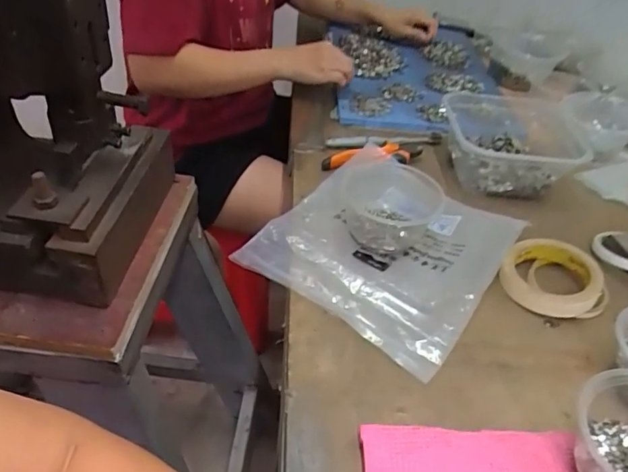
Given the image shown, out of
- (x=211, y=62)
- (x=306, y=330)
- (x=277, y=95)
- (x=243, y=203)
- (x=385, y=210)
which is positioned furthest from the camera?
(x=277, y=95)

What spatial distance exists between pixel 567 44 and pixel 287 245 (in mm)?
799

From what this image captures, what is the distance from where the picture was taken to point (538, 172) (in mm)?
648

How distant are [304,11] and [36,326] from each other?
0.883 metres

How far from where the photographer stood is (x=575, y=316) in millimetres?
506

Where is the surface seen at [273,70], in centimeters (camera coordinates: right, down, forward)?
(-6.1, -25.1, 76.6)

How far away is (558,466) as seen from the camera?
38.4cm

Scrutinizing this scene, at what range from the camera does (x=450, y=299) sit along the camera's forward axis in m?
0.511

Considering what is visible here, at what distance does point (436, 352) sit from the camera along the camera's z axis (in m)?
0.463

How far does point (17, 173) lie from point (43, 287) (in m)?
0.114

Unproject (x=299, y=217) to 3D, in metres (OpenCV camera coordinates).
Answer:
(-0.017, -0.022, 0.588)

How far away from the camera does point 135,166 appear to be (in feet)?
1.844

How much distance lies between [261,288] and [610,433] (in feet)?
2.813

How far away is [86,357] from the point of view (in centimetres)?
48.7

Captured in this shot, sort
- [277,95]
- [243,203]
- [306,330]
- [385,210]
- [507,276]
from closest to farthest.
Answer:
[306,330] → [507,276] → [385,210] → [243,203] → [277,95]

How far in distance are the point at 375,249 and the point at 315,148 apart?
0.705 ft

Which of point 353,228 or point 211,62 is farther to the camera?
point 211,62

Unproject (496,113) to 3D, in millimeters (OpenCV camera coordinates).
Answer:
(285, -191, 786)

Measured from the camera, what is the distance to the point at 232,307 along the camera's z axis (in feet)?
2.809

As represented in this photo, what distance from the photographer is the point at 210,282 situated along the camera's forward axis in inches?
31.74

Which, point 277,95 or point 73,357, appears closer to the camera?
point 73,357

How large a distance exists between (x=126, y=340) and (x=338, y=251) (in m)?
0.237

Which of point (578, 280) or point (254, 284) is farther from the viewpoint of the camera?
point (254, 284)
